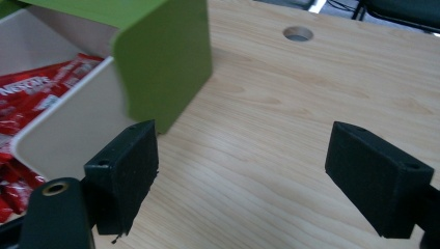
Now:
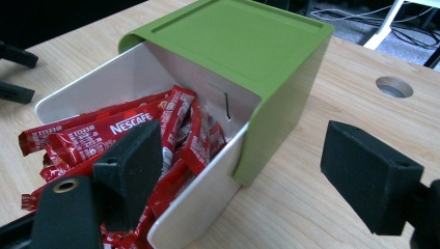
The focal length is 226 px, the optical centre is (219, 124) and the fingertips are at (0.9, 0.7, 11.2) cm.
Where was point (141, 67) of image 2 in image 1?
[33, 36]
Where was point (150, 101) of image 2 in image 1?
[51, 67]
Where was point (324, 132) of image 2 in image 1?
[235, 79]
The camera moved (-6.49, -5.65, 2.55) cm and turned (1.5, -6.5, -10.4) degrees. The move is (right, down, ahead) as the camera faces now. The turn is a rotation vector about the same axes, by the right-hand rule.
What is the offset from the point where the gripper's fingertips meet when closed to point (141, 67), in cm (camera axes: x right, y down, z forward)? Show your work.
Match in image 1: (33, 36)
Lens distortion: small
Without the rotation = (33, 36) rotated by (-1.5, 6.5, 10.4) degrees = (90, 22)
Shift in x = 90 - 141 = -51 px
Pixels from centre = 90 - 219 = -129 px
Depth = (focal length * move right - pixels from centre * move ahead) / shift = (226 * (-6.49) - (-129) * 2.55) / (-51) = (-1466.74 - (-328.95)) / (-51) = -1137.79 / (-51) = 22.3 cm
Right of the camera = (x - centre x) * depth / focal length = (141 - 219) * 22.3 / 226 = -7.7 cm
Down from the camera = (y - centre y) * depth / focal length = (67 - 124) * 22.3 / 226 = -5.6 cm
Offset = (right, down, depth) - fingertips = (-7.7, -5.6, 22.3) - (0.9, 0.7, 11.2) = (-8.6, -6.3, 11.1) cm
Between the fingers? no
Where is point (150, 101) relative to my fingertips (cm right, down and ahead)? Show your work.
Match in image 1: (51, 67)
Lens distortion: small
Without the rotation = (51, 67) rotated by (-1.5, 6.5, 10.4) degrees = (100, 52)
Shift in x = 100 - 150 = -50 px
Pixels from centre = 100 - 219 = -119 px
Depth = (focal length * move right - pixels from centre * move ahead) / shift = (226 * (-6.49) - (-119) * 2.55) / (-50) = (-1466.74 - (-303.45)) / (-50) = -1163.29 / (-50) = 23.3 cm
Right of the camera = (x - centre x) * depth / focal length = (150 - 219) * 23.3 / 226 = -7.1 cm
Down from the camera = (y - centre y) * depth / focal length = (101 - 124) * 23.3 / 226 = -2.4 cm
Offset = (right, down, depth) - fingertips = (-7.1, -2.4, 23.3) - (0.9, 0.7, 11.2) = (-8.0, -3.1, 12.1) cm
Between the fingers? no
